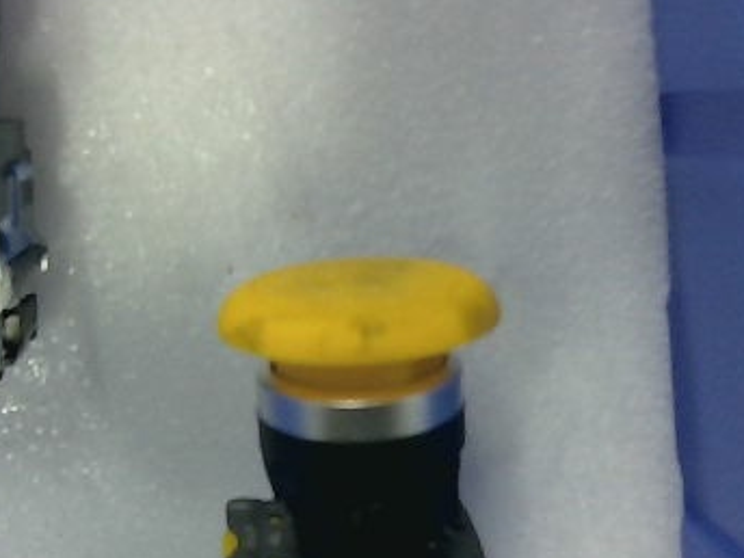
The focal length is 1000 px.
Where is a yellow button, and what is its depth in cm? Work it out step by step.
Location: (327, 312)
Edge pixels: (221, 312), (498, 312)
Span in pixels = 498 − 221 = 277 px
Physical span ≈ 4.1 cm
Distance from the camera = focal length × physical span / span in pixels = 1000 × 4.1 / 277 = 14.8 cm
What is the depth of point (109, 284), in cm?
19.0
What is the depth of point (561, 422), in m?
0.200
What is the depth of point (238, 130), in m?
0.186
